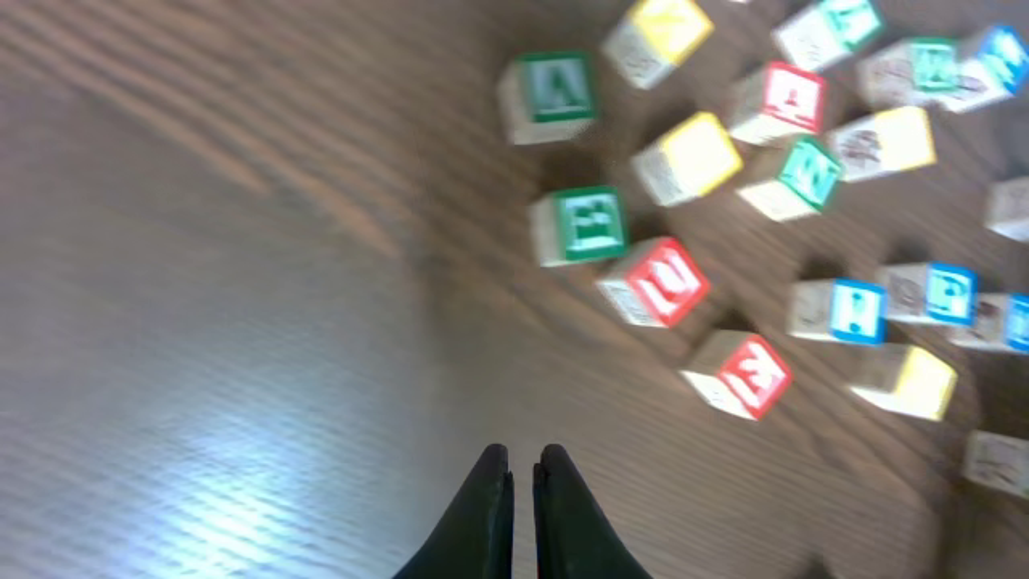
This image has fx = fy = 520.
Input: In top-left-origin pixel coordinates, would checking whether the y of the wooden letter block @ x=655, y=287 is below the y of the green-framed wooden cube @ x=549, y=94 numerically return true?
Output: No.
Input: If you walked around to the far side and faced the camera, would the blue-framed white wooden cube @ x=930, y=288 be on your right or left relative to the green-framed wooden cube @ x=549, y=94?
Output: Left.
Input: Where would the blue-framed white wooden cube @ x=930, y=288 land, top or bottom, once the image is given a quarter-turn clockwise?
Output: Bottom.
